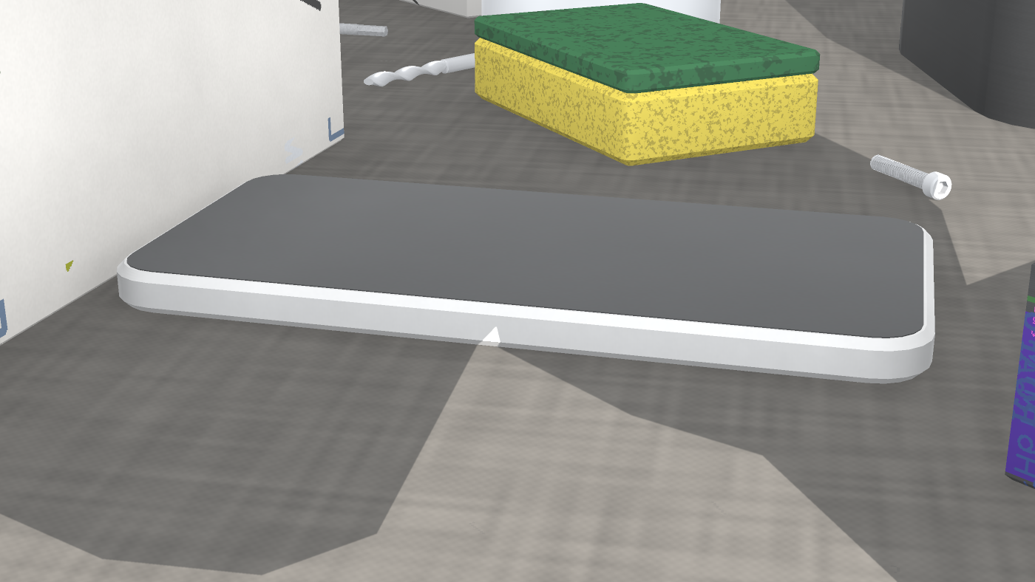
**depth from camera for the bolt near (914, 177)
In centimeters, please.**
Roughly 35.1 cm from the viewpoint.

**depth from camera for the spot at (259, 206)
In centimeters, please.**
Roughly 31.3 cm from the viewpoint.

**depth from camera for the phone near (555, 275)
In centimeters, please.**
Roughly 27.1 cm from the viewpoint.

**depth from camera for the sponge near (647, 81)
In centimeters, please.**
Roughly 36.7 cm from the viewpoint.

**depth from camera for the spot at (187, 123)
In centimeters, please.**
Roughly 31.6 cm from the viewpoint.

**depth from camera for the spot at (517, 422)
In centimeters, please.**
Roughly 23.0 cm from the viewpoint.

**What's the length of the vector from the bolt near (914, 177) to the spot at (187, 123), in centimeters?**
It's about 17.1 cm.

